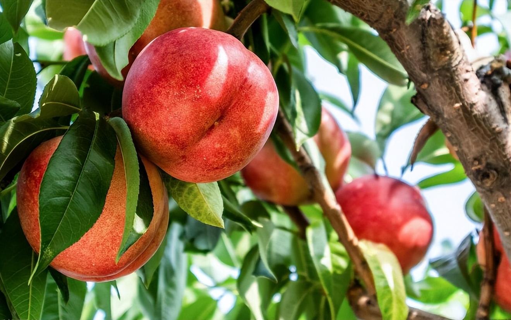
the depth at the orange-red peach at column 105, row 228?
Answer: In this image, the depth of the orange-red peach at column 105, row 228 is roughly 43.8 cm.
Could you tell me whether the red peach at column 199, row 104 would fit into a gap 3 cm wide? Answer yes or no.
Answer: no
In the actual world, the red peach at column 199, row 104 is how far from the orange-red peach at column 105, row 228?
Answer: A straight line from the red peach at column 199, row 104 to the orange-red peach at column 105, row 228 would be 7.5 cm long.
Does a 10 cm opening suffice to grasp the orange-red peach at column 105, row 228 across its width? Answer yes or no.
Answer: yes
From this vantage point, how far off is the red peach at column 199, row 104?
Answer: The camera sees the red peach at column 199, row 104 at a depth of 42.8 cm.
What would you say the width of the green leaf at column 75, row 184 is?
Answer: A grasp on the green leaf at column 75, row 184 requires a jaw opening of about 3.0 cm.
